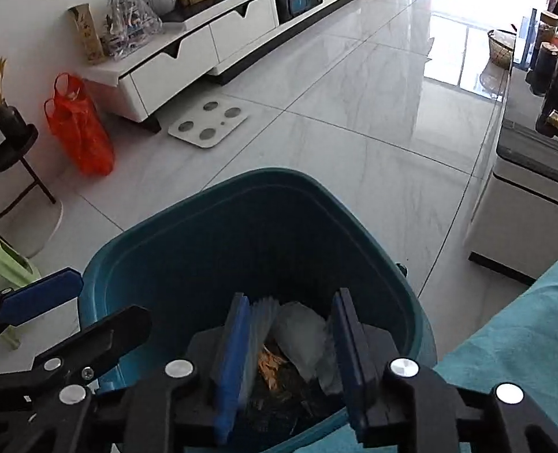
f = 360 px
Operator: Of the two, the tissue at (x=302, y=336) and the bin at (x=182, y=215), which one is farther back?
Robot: the tissue
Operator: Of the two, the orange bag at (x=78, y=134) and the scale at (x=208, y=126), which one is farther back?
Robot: the scale
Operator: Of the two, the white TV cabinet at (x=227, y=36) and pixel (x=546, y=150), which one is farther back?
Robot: the white TV cabinet at (x=227, y=36)
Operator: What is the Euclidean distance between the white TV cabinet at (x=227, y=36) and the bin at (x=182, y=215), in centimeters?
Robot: approximately 157.8 centimeters
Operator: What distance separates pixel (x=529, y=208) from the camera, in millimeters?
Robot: approximately 637 millimeters
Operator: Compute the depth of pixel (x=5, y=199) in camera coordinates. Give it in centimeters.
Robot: approximately 131.4 centimeters
